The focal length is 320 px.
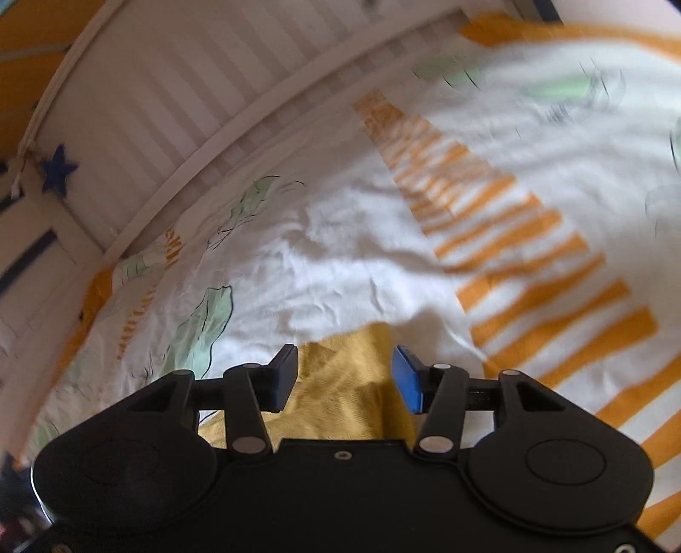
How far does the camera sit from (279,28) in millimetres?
762

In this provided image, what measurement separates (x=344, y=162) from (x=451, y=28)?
0.699 metres

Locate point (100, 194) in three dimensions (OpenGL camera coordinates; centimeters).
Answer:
(-104.7, 36.1, -103.3)

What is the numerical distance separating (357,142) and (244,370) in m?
0.623

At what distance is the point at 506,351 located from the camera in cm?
14.8

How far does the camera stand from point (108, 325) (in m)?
0.757

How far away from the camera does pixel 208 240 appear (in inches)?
33.08

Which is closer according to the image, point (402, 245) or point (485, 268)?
point (485, 268)

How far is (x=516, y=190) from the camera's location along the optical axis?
0.225m

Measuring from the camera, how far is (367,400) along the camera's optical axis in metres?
0.165

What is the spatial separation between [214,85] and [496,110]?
92.7 cm

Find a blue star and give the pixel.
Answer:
(59, 169)

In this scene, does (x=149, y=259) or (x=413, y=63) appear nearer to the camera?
(x=413, y=63)

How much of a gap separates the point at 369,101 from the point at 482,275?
2.540ft

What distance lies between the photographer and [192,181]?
3.436ft

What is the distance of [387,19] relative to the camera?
72.4 cm

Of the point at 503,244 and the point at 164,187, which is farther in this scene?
the point at 164,187

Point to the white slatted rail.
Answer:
(170, 93)

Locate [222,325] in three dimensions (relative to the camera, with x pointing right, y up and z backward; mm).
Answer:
(-155, -60, -382)
